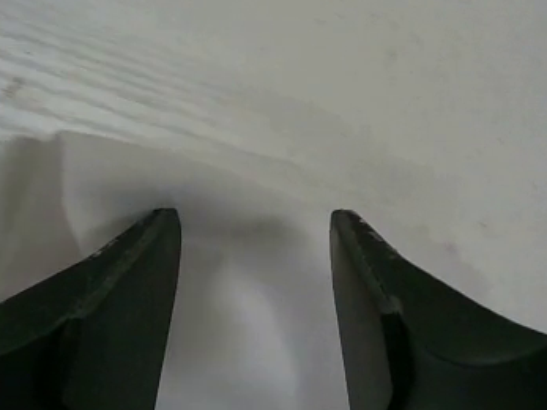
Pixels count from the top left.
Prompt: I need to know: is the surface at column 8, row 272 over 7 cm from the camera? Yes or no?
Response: yes

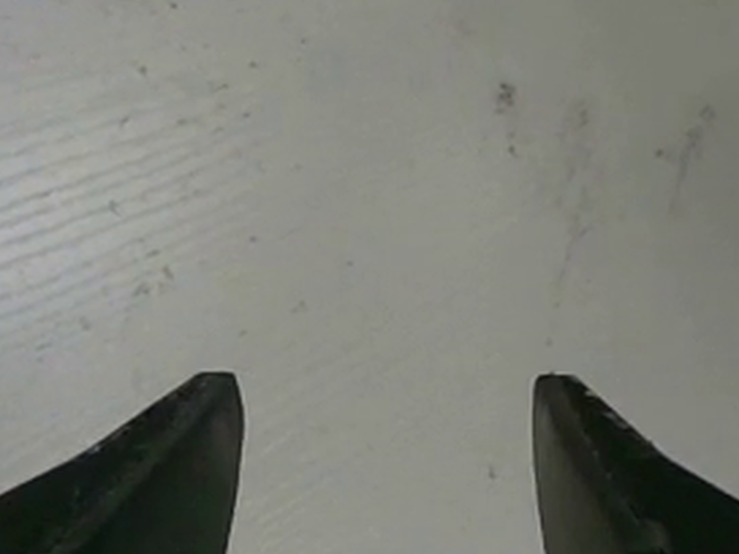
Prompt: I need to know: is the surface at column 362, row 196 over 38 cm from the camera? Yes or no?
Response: no

